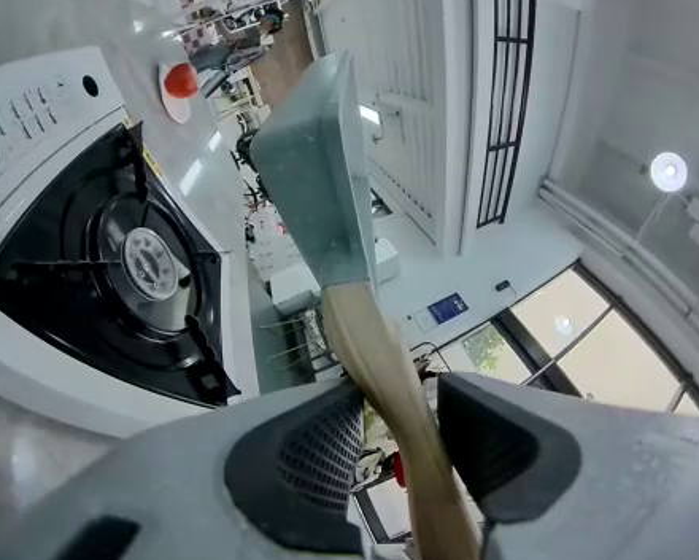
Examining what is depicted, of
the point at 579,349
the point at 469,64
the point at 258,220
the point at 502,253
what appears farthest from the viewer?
the point at 258,220

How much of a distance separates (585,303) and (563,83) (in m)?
3.225

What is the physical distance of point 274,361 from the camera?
2.266 meters

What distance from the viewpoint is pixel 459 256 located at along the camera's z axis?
3.204 meters

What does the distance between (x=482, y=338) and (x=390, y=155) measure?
11.657ft

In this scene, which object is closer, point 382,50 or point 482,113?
point 482,113

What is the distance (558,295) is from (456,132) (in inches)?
106.63

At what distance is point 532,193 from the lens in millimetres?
3162

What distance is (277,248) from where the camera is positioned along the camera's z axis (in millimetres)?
3530

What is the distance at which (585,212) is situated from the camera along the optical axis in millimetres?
2512

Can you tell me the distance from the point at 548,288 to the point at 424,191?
242.2 cm

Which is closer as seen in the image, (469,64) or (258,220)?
(469,64)

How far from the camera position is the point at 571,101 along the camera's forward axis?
1.957 meters

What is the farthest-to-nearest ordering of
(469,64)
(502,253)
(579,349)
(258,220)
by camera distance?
(258,220) > (502,253) > (579,349) > (469,64)

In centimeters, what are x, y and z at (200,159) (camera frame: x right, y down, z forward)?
(-41.1, -30.8, 57.4)

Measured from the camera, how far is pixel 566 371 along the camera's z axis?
6.844 feet

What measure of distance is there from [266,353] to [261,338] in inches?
6.09

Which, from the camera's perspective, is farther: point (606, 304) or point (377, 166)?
point (377, 166)

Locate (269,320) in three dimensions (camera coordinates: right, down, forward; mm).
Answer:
(-867, 438, 2611)

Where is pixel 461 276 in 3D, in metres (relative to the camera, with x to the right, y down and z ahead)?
(1.510, -0.040, 3.018)

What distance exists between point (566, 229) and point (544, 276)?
1.221 m

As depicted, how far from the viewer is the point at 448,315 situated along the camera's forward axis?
276.7cm

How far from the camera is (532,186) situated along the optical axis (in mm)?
3059
